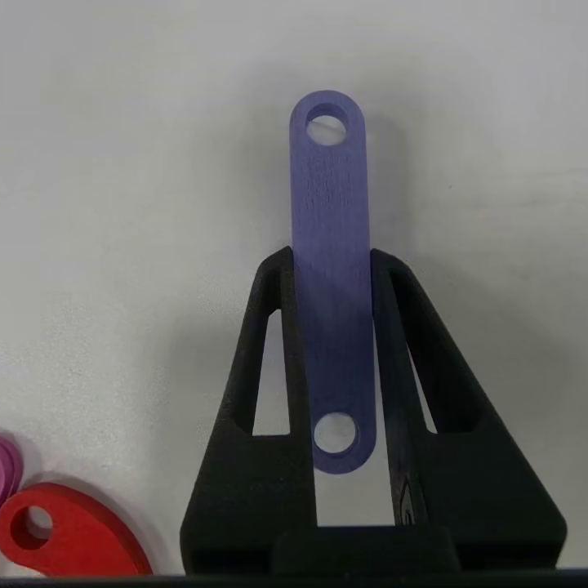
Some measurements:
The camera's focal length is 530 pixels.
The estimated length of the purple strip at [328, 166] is 3 inches.
